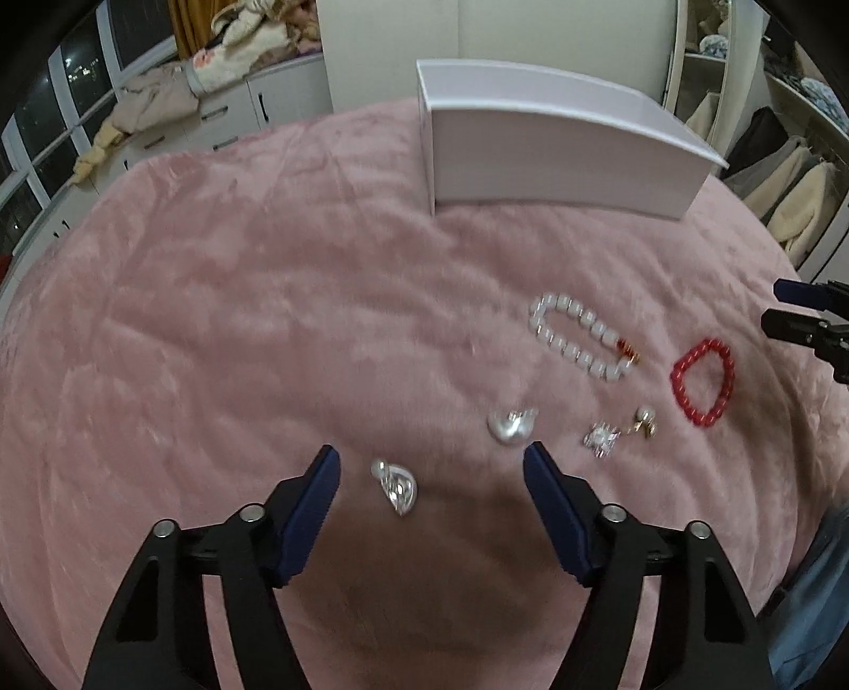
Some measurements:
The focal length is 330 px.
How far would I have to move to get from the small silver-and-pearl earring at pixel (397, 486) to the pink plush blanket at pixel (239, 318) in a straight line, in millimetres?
About 155 mm
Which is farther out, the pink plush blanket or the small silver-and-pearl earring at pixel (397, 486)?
The pink plush blanket
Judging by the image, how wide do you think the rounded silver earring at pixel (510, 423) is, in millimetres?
About 18 mm
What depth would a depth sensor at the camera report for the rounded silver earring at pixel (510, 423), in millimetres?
About 170 mm
